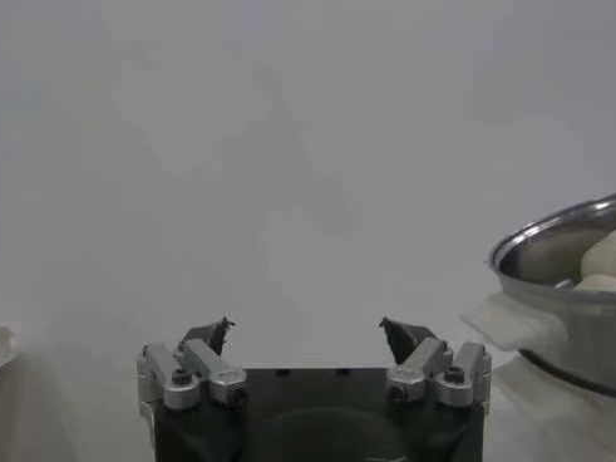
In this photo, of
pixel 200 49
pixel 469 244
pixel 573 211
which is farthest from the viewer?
pixel 469 244

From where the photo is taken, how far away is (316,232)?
2.185 ft

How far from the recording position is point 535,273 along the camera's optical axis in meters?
0.422

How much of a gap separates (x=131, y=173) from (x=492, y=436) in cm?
61.5

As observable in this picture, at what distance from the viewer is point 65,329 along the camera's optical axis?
662 mm

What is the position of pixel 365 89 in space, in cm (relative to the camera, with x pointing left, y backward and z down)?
(-8.7, -63.6, -21.5)

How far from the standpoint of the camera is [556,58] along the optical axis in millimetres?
643

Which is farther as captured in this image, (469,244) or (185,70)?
(469,244)

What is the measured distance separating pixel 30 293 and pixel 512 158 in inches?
31.72

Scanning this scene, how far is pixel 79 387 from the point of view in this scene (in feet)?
2.234

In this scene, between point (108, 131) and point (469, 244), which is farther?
point (469, 244)

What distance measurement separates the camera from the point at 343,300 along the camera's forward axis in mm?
687

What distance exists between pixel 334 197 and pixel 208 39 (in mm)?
306

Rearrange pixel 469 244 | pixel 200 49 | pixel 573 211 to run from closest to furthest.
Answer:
pixel 573 211
pixel 200 49
pixel 469 244

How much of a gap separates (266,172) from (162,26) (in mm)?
267

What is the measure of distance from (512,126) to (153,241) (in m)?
0.593

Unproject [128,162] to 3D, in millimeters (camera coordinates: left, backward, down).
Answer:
(282, -630, -107)

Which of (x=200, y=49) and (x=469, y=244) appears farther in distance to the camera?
(x=469, y=244)

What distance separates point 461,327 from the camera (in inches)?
27.89

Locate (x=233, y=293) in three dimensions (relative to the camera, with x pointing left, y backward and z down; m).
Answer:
(0.123, -0.674, 0.102)

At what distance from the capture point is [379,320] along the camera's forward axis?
0.697m

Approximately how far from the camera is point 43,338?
2.172 feet

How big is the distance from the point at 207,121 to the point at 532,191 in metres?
0.524
